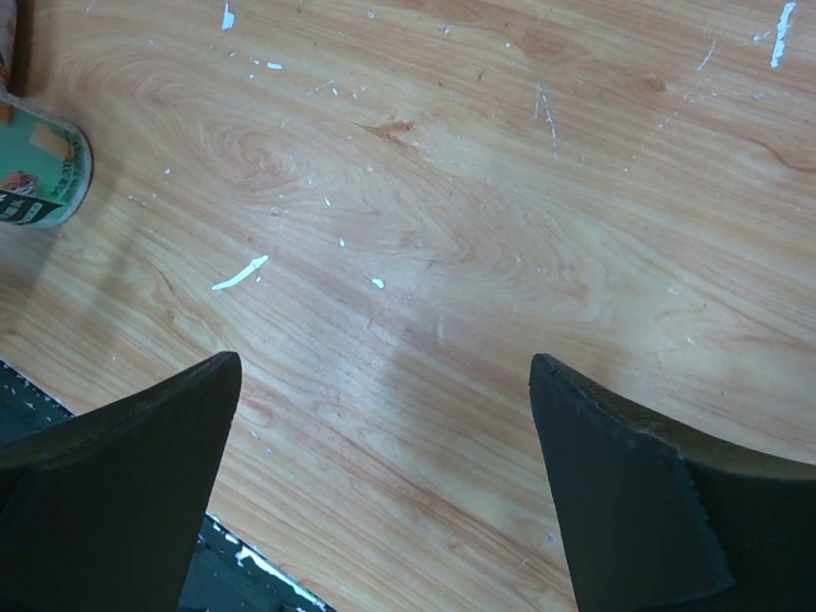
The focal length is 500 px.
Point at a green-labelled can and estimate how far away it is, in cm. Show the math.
Position in the image: (46, 162)
Edges: (45, 112), (45, 227)
Apparent size = 227 - 112 = 115 px
Real size ≈ 6.0 cm
Distance = focal length × real size / apparent size = 500 × 6.0 / 115 = 26.1 cm
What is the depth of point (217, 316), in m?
0.245
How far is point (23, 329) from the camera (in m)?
0.278
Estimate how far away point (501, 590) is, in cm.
19.9
